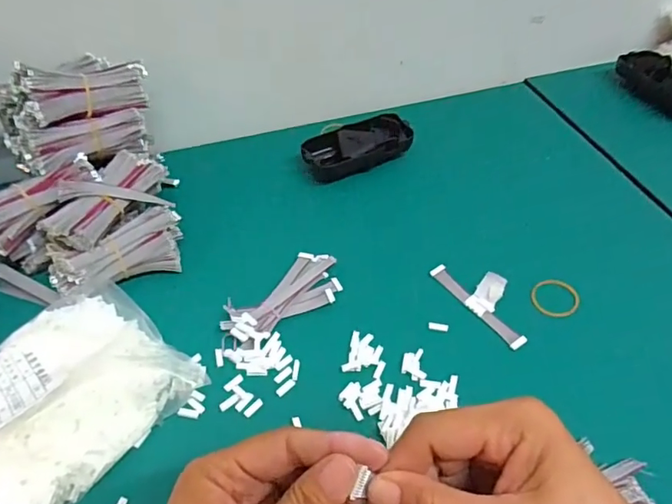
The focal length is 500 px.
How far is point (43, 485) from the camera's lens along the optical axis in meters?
0.28

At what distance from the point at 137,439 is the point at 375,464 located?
181mm

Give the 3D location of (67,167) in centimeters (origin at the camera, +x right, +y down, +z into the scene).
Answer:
(-21.4, -6.8, 39.9)

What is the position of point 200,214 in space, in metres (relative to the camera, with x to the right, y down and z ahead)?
(-0.127, -0.035, 0.469)

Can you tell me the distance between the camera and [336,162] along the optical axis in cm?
49.5

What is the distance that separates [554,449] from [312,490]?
98 mm

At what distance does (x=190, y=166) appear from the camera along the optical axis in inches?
20.28

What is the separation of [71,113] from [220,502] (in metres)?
0.33

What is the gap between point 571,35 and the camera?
58.0cm

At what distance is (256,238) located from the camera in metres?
0.45

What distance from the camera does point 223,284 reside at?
1.346ft

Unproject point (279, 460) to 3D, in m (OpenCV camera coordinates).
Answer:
(-0.024, 0.090, 0.215)

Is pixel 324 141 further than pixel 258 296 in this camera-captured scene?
Yes

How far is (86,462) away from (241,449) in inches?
5.58

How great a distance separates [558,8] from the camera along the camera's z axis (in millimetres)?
569

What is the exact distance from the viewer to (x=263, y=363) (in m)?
0.35

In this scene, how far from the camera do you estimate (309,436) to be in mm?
215

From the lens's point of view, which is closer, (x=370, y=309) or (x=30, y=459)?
(x=30, y=459)

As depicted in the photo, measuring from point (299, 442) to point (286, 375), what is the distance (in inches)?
5.29

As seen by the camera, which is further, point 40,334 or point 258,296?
point 258,296

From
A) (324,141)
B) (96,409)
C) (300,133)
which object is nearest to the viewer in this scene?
(96,409)

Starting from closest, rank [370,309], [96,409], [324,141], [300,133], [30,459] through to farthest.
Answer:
[30,459] < [96,409] < [370,309] < [324,141] < [300,133]

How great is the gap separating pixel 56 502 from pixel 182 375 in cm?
9.9
